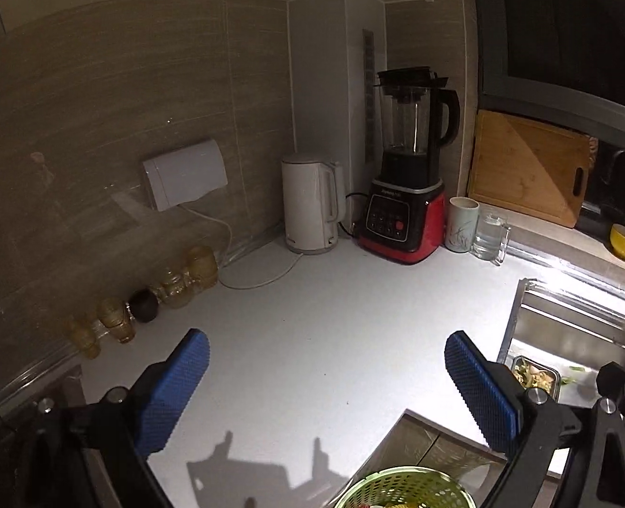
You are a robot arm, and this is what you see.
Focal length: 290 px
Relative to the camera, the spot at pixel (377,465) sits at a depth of 0.49 metres.
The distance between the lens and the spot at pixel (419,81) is 0.54 metres.
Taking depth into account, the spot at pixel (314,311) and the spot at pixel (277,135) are 0.51 metres apart.
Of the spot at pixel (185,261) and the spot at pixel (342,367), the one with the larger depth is the spot at pixel (185,261).
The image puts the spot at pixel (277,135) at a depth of 0.79 metres.
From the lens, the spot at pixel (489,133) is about 0.73 metres away.
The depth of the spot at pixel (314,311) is 0.60 metres.
